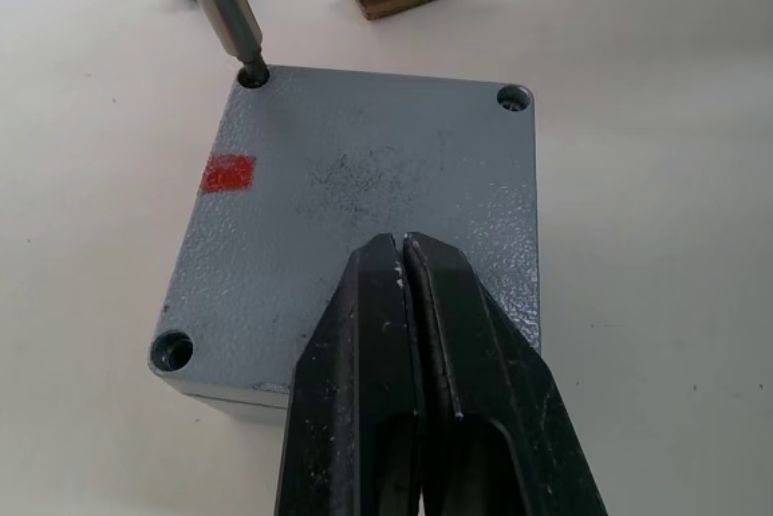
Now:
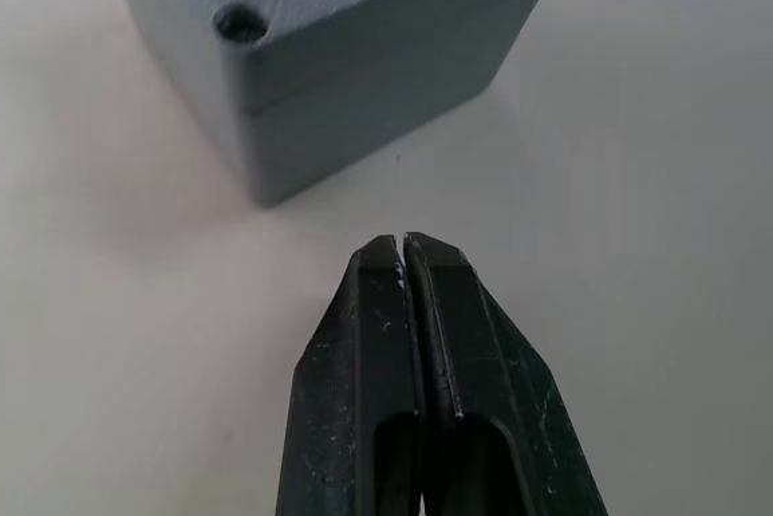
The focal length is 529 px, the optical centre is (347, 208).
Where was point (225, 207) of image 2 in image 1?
hidden
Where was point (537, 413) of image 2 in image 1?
on the gripper
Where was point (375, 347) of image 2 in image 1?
on the gripper
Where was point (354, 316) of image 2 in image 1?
on the gripper
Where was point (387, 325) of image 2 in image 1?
on the gripper
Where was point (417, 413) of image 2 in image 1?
on the gripper
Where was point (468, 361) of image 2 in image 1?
on the gripper
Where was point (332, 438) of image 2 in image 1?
on the gripper
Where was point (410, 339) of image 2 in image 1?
on the gripper
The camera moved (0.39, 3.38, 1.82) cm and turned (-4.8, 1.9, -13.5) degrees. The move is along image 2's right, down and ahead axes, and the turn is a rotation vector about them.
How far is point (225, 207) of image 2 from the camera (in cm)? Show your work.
Same point in image 1: hidden, so can't triangulate
Estimated depth ≈ 12.9 cm
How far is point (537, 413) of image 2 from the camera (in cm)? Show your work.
Same point in image 1: it moves with the camera, so can't triangulate
Estimated depth ≈ 5.8 cm
